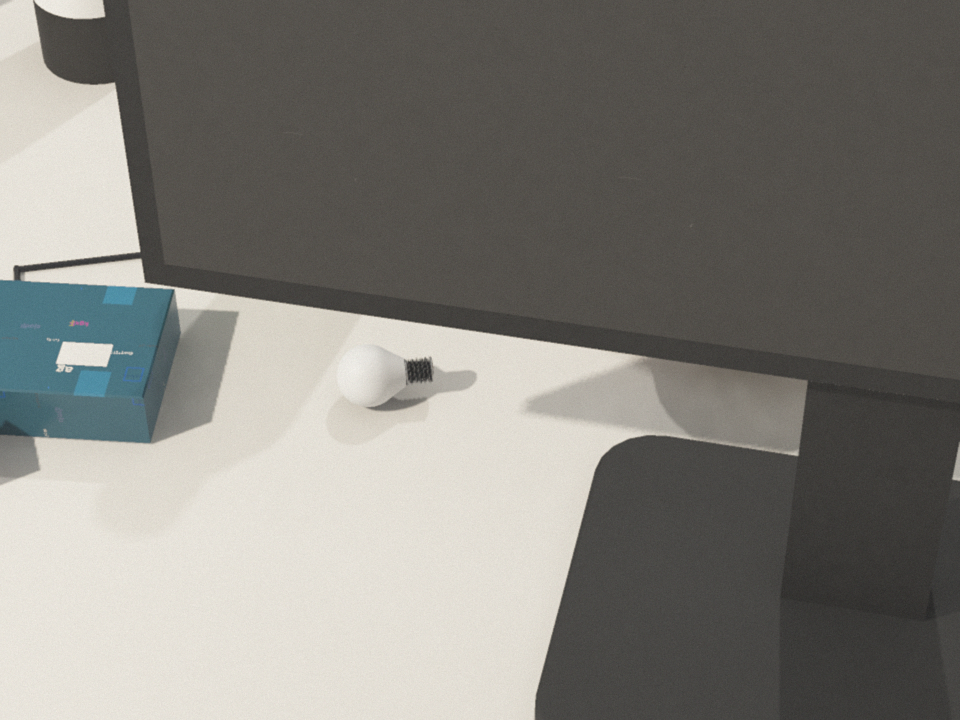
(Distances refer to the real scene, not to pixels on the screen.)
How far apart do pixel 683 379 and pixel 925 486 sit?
0.180 metres

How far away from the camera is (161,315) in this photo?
37.40 inches

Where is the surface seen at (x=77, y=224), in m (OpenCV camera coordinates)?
(-0.188, -0.063, 1.038)

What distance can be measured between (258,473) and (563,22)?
0.303 meters

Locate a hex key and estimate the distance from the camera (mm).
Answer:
(72, 263), 1014 mm

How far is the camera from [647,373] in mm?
961

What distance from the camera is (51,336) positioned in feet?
3.087

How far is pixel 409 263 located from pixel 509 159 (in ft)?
0.204

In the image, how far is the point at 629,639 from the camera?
0.841m

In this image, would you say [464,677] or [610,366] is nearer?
[464,677]

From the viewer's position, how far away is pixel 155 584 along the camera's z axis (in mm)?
876

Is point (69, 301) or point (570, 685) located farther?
point (69, 301)

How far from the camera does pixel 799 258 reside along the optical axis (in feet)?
2.384

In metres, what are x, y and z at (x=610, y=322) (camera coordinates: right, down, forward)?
(0.045, -0.013, 0.764)

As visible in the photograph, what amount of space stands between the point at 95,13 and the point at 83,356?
9.11 inches

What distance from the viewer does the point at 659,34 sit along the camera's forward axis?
679 millimetres

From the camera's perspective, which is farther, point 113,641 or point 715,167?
point 113,641

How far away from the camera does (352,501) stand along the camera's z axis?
90.8 centimetres
